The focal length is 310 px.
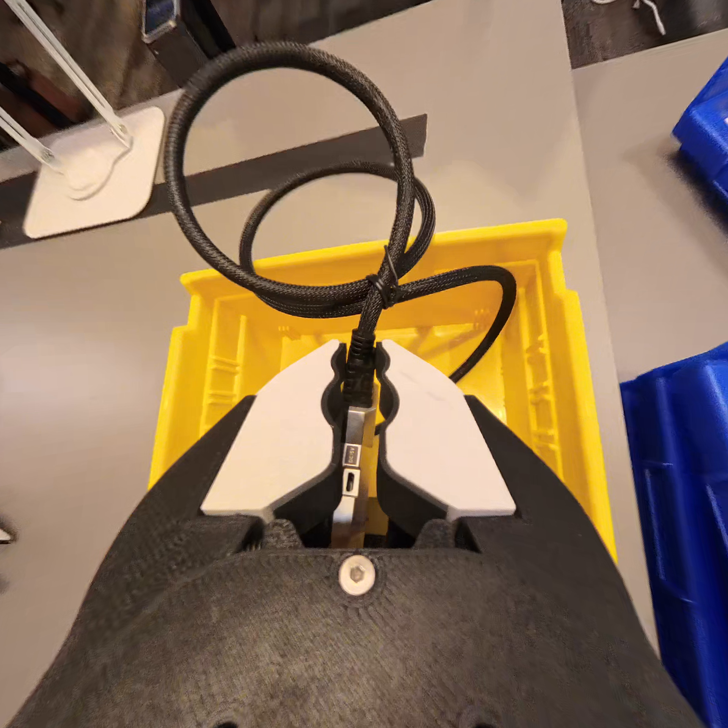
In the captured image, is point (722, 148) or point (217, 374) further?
point (722, 148)

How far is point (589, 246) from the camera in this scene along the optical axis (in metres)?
0.225

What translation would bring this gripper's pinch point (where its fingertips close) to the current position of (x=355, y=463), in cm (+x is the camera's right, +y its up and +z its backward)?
(-0.3, -5.6, 0.0)

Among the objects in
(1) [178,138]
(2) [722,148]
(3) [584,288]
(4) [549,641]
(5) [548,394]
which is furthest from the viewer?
(2) [722,148]

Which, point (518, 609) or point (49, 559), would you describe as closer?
point (518, 609)

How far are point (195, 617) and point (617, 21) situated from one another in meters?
1.990

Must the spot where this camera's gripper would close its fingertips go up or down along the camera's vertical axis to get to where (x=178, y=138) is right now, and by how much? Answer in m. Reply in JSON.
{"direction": "up", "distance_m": 0.080}

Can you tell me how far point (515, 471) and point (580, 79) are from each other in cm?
50.5

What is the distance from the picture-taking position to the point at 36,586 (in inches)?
11.78

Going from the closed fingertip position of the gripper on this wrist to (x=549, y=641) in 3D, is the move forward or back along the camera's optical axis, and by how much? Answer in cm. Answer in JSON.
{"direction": "back", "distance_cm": 10.2}

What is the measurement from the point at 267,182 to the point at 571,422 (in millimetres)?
350

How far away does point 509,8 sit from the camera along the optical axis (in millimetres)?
287

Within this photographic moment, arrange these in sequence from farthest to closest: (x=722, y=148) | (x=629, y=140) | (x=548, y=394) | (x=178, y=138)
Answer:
1. (x=629, y=140)
2. (x=722, y=148)
3. (x=548, y=394)
4. (x=178, y=138)

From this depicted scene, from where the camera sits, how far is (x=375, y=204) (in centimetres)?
28.4

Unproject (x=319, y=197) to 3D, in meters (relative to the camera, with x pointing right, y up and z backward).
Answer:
(-0.044, 0.166, -0.303)

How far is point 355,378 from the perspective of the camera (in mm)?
131

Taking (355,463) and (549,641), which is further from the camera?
(355,463)

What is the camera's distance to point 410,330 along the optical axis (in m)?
0.246

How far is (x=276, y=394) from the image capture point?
9.5cm

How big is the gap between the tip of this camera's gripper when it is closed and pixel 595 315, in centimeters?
18.0

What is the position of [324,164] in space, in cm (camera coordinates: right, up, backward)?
(-4.0, 20.2, -31.0)

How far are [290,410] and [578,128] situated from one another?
321 millimetres

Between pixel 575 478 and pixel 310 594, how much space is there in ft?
0.432

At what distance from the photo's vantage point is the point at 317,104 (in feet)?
1.082

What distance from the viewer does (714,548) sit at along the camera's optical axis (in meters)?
0.177

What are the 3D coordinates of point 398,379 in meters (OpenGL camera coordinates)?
(0.012, -0.005, -0.101)

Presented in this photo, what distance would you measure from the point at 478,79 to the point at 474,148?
0.246ft
